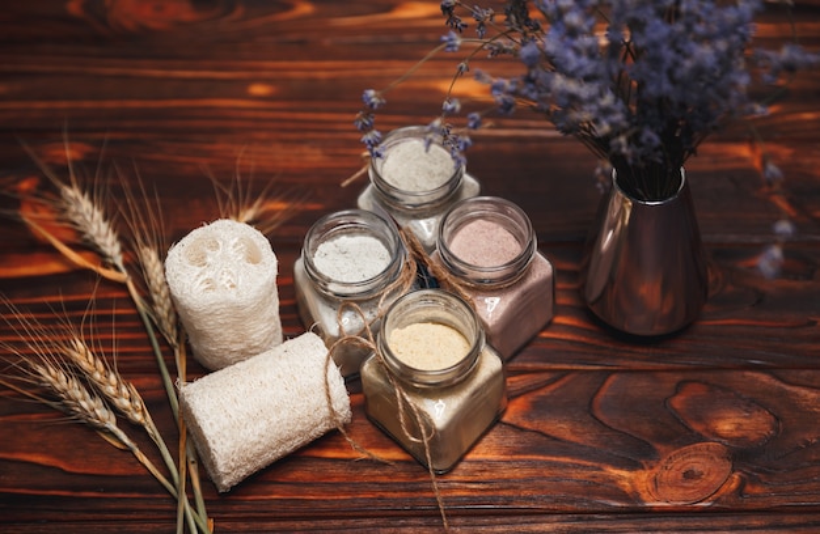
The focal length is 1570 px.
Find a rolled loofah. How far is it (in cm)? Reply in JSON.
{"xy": [263, 409], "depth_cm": 81.7}
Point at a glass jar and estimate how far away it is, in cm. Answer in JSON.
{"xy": [434, 377], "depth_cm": 79.5}
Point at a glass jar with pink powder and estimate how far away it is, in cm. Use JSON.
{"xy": [498, 268], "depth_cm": 83.2}
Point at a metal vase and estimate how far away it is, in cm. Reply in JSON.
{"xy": [645, 263], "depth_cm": 83.5}
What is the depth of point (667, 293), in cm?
84.9
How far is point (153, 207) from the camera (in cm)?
94.5
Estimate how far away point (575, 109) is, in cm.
73.8
